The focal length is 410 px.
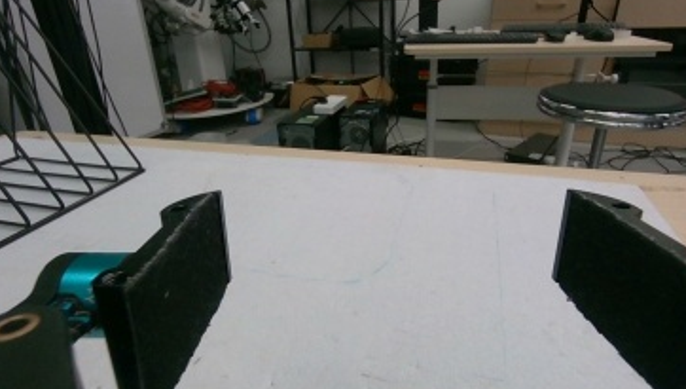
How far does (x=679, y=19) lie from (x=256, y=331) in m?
2.508

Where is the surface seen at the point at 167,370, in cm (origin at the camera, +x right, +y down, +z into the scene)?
(-2.9, 2.9, 6.9)

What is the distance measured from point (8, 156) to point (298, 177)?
0.387 m

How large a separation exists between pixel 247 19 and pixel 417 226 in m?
2.951

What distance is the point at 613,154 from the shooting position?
2155 mm

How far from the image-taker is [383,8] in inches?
114.70

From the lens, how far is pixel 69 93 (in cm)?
131.0

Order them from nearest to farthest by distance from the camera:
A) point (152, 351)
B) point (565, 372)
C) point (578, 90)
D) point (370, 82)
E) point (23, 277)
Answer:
point (152, 351)
point (565, 372)
point (23, 277)
point (578, 90)
point (370, 82)

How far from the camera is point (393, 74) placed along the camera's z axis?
286.6 centimetres

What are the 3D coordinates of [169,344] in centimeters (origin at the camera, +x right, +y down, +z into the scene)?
(-2.9, 2.5, 6.9)

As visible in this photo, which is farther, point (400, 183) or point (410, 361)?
point (400, 183)

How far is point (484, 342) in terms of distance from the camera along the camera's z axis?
209 millimetres

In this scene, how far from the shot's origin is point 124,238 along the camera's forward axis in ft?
1.050

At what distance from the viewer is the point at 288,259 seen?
28.5 centimetres

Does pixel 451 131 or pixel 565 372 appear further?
pixel 451 131

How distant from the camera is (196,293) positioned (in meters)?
0.080

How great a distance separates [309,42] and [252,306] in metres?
3.084
